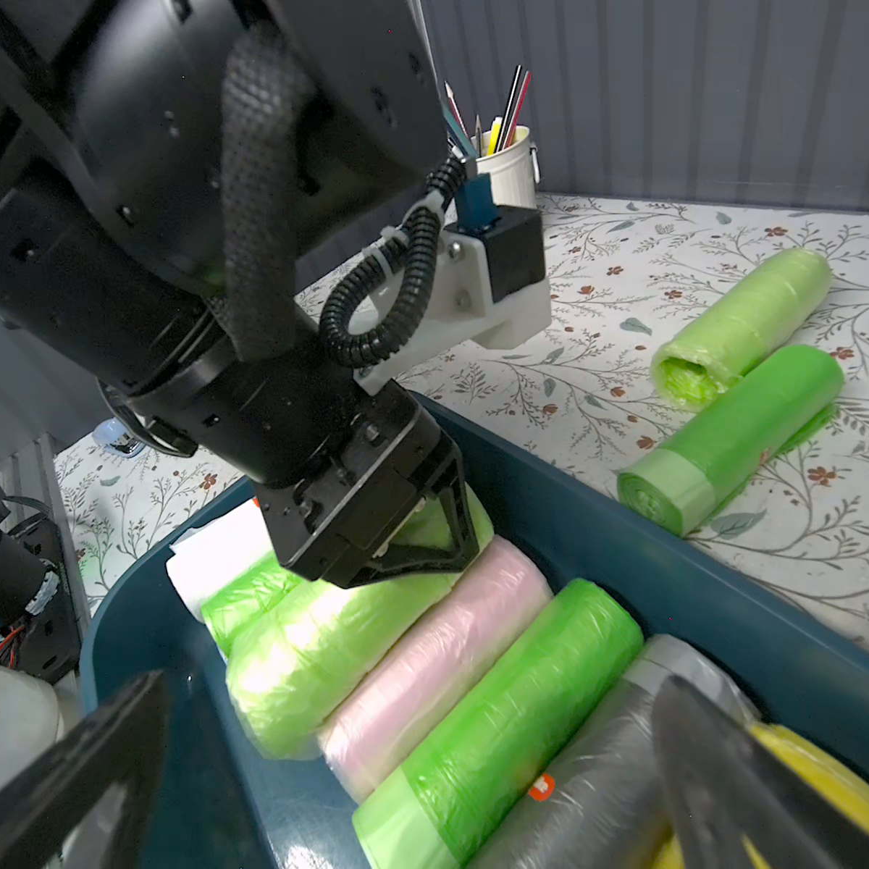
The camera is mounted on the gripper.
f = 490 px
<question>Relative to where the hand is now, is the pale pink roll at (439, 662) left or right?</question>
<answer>Right.</answer>
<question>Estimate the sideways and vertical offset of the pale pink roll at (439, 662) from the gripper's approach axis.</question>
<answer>Right: 0.4 inches, down: 4.1 inches.</answer>
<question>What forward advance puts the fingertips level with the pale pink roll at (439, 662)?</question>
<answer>3.7 inches.</answer>
